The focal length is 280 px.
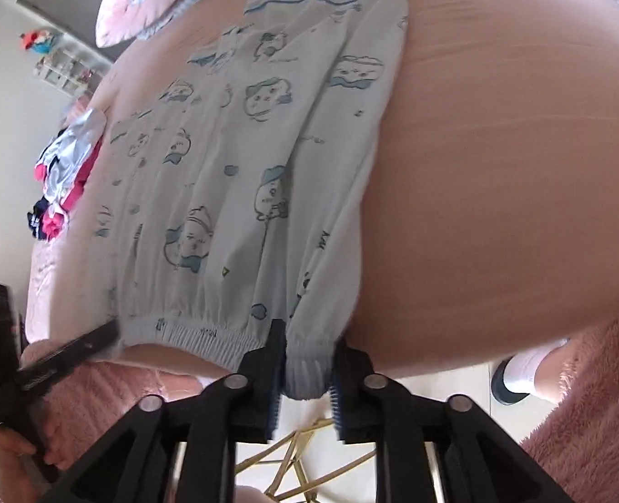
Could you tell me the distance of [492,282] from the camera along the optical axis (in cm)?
9.1

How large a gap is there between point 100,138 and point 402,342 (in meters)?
0.571

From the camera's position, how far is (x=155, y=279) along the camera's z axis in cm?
16.4

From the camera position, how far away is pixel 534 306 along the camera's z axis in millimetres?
81

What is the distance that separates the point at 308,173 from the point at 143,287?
134 millimetres

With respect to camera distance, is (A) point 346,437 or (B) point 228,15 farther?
(B) point 228,15

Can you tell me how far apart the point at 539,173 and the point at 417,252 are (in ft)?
0.224

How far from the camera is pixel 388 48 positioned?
13.3 centimetres

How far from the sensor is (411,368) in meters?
0.099

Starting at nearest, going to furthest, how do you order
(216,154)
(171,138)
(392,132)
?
(392,132), (216,154), (171,138)

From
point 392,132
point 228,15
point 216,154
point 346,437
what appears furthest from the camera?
point 228,15

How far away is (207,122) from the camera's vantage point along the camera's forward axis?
0.183 meters

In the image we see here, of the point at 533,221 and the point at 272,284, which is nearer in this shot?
the point at 533,221

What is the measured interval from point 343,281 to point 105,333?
0.181 meters

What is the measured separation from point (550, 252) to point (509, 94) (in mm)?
82

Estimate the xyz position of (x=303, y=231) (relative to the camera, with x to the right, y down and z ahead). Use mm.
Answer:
(-3, -9, 125)

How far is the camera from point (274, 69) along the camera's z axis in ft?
0.540

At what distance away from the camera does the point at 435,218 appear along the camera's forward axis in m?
0.106

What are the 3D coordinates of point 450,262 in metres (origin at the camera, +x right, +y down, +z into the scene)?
(0.055, 0.004, 0.101)

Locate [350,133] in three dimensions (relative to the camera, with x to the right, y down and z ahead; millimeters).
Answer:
(20, -57, 129)

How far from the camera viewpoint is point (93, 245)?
0.788 ft

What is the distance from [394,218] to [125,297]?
19.1 centimetres
